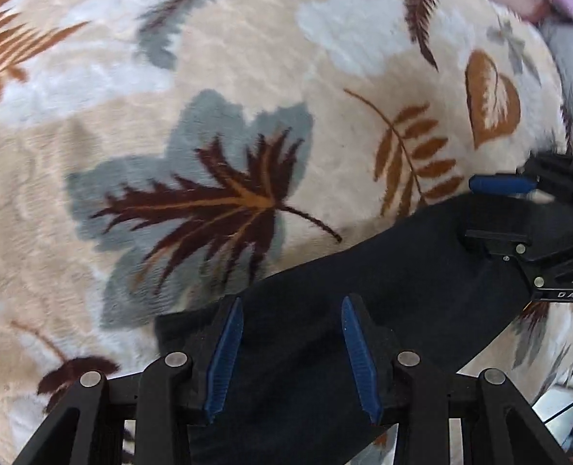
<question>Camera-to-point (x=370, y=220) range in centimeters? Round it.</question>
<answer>In camera coordinates, point (x=370, y=220) has a depth of 19 centimetres.</answer>
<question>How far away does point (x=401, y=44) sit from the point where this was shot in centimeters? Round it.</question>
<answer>The camera is separated from point (x=401, y=44) by 21 centimetres.</answer>
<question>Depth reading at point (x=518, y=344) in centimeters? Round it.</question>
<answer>The distance between the lens and point (x=518, y=344) is 25 centimetres.</answer>
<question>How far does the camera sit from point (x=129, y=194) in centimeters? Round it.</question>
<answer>The camera sees point (x=129, y=194) at a depth of 14 centimetres.</answer>
